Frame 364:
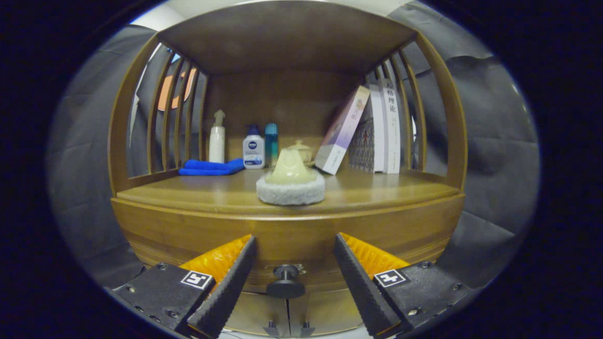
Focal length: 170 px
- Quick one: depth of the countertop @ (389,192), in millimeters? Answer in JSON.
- {"value_mm": 186}
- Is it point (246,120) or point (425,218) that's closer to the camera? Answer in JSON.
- {"value": "point (425,218)"}
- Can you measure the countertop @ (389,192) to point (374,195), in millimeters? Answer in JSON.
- {"value_mm": 27}
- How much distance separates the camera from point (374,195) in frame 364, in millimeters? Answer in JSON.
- {"value_mm": 178}
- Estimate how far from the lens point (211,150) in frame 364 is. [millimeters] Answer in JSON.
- {"value_mm": 419}
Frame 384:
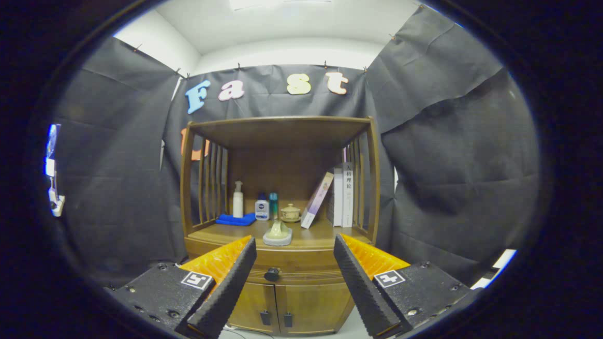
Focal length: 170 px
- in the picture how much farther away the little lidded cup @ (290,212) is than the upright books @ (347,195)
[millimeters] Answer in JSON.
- {"value_mm": 106}
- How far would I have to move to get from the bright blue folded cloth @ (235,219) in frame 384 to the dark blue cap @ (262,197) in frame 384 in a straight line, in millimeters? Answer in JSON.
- {"value_mm": 159}
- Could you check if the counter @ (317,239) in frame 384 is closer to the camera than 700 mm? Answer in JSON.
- {"value": true}
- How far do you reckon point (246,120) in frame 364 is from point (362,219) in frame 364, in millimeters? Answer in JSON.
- {"value_mm": 458}
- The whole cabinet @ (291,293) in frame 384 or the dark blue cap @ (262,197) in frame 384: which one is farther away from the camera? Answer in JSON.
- {"value": "dark blue cap"}
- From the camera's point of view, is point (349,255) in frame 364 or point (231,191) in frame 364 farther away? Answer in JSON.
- {"value": "point (231,191) in frame 364"}
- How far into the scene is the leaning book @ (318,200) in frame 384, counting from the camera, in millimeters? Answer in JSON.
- {"value_mm": 573}
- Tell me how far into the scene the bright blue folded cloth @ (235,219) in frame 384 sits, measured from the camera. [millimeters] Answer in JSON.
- {"value_mm": 571}
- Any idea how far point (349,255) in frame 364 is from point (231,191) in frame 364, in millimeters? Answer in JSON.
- {"value_mm": 167}
